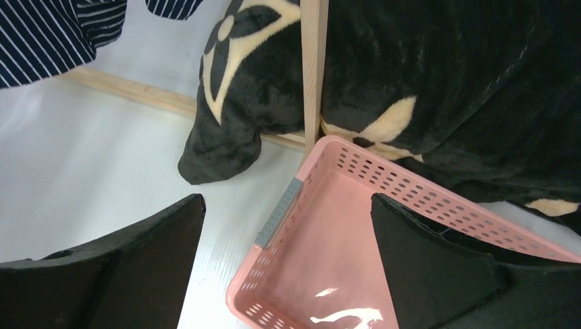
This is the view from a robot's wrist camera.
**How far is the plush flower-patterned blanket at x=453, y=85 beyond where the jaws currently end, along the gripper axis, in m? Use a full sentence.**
The gripper's remaining advance to be level with the plush flower-patterned blanket at x=453, y=85 is 0.121 m.

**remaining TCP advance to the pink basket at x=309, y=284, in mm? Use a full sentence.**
In the pointing direction, the distance still to close between the jaws and the pink basket at x=309, y=284 is 32 mm.

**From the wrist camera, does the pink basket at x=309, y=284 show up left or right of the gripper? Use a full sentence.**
With the gripper as reference, the pink basket at x=309, y=284 sits to the right.

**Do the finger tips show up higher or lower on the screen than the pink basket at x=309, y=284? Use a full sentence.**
The finger tips are higher in the shot.

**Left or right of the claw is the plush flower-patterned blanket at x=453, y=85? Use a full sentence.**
In the photo, the plush flower-patterned blanket at x=453, y=85 is found to the right of the gripper.

